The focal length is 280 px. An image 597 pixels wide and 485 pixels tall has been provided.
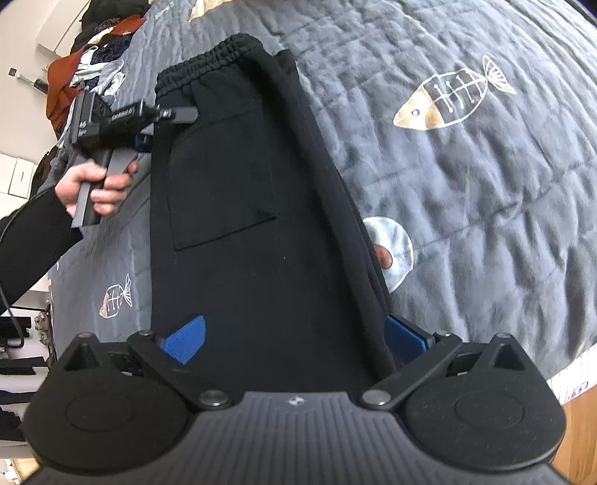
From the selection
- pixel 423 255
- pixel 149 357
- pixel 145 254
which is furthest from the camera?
pixel 145 254

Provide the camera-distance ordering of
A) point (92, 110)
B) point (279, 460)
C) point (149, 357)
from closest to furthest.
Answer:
point (279, 460) → point (149, 357) → point (92, 110)

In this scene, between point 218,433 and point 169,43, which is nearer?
point 218,433

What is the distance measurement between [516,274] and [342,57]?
28.4 cm

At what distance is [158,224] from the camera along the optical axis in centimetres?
29.4

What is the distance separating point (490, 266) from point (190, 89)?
358 millimetres

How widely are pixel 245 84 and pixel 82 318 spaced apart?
0.570 metres

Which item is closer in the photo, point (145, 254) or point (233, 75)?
point (233, 75)

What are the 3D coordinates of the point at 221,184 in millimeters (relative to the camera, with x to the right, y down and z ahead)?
(-75, -65, 265)

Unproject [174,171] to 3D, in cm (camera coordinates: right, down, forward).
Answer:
(-13.7, -8.9, 28.3)

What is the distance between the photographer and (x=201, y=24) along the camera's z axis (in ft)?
1.463

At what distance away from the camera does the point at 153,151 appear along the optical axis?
1.007ft

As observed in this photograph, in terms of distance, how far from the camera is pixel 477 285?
0.581 feet

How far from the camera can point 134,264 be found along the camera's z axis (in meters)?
0.376

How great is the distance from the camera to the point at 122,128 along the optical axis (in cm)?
24.3

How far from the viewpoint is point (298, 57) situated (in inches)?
11.44

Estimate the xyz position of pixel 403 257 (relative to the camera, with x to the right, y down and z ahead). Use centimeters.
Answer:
(8.6, 0.6, 21.3)

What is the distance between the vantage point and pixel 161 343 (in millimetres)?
89

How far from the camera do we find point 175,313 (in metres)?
0.273

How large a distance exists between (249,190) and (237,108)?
9.8 centimetres

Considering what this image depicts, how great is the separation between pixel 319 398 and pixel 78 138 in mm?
367

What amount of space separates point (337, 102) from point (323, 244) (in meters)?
0.154
